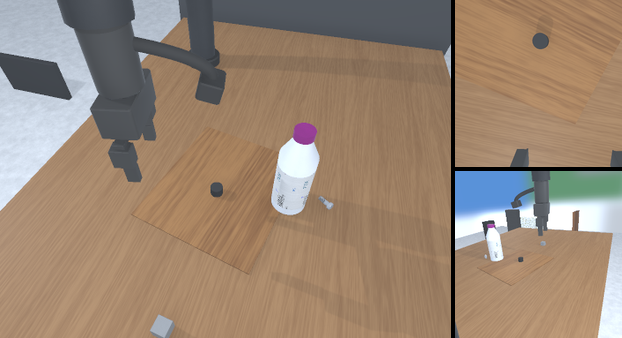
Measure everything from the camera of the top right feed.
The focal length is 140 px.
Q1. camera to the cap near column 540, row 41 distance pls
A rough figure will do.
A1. 0.20 m

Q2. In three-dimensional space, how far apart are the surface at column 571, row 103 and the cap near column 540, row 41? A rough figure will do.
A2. 0.11 m

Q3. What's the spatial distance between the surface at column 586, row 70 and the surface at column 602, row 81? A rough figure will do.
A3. 0.03 m

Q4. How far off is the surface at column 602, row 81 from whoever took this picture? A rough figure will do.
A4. 0.22 m

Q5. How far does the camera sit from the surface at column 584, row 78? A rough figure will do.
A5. 0.22 m

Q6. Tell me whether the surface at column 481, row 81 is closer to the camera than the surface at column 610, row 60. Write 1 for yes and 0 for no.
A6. 0

